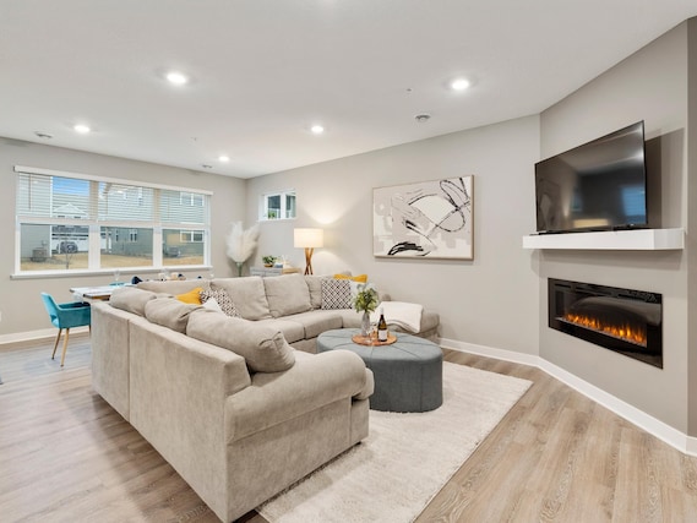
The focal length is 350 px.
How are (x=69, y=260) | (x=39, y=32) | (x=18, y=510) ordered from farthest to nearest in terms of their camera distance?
(x=69, y=260) → (x=39, y=32) → (x=18, y=510)

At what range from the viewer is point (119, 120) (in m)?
4.00

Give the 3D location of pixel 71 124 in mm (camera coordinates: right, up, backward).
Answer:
(-3149, 1565, -4151)

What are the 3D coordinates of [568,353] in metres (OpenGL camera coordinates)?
(2.08, -0.86, -3.22)

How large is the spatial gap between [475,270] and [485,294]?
0.30 m

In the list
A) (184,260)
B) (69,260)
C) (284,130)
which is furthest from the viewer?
(184,260)

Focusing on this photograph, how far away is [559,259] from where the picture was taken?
3341 mm

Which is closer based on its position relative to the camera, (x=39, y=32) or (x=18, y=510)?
(x=18, y=510)

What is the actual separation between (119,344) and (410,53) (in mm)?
2954

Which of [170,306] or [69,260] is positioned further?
[69,260]

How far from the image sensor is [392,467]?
200 centimetres

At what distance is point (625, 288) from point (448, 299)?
1944 mm

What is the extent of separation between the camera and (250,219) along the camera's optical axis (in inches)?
282

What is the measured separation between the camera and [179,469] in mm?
1864

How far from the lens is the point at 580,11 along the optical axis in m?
2.07

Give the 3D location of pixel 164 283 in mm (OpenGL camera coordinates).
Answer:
(-1845, -223, -3629)

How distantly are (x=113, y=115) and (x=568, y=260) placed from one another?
4.86m

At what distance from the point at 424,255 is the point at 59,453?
3766mm

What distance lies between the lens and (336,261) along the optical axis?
563 centimetres

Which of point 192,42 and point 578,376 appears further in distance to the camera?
point 578,376

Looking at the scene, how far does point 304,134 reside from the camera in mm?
4362

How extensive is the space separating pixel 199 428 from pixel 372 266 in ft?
12.0

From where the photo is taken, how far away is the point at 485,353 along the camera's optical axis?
13.2ft
